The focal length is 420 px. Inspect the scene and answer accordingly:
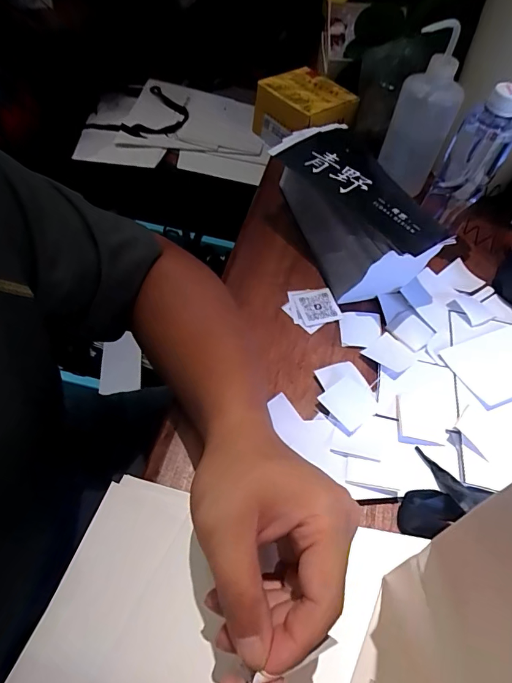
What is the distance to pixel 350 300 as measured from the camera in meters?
0.47

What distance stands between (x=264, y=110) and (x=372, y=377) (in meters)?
0.43

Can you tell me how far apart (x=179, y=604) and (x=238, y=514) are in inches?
4.08

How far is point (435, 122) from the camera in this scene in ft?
1.63

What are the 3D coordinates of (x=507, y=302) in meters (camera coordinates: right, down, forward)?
(0.296, -0.046, 0.495)

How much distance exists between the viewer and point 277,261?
50.1 centimetres

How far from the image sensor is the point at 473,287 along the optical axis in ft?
1.65

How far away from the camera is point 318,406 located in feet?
1.29

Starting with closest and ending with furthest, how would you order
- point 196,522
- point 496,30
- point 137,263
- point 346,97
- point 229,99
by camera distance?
point 196,522 → point 137,263 → point 496,30 → point 346,97 → point 229,99

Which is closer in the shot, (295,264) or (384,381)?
(384,381)

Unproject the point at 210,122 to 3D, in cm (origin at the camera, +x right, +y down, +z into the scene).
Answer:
(-11.7, -56.6, 109.0)

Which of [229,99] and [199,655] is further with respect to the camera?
[229,99]

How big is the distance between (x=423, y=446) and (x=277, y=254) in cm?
26.9

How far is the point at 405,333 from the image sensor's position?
1.484 ft

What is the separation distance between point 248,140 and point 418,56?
1.800ft

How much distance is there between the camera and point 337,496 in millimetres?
219

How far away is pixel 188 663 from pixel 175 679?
0.01 metres

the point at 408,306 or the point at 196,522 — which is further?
the point at 408,306

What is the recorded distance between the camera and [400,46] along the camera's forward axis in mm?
568

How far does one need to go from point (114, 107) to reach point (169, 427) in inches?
41.53

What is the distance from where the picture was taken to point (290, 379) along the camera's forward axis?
411mm

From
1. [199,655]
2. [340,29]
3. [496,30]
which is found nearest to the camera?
[199,655]

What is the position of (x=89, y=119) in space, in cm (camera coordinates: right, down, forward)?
(-42.9, -57.1, 108.4)
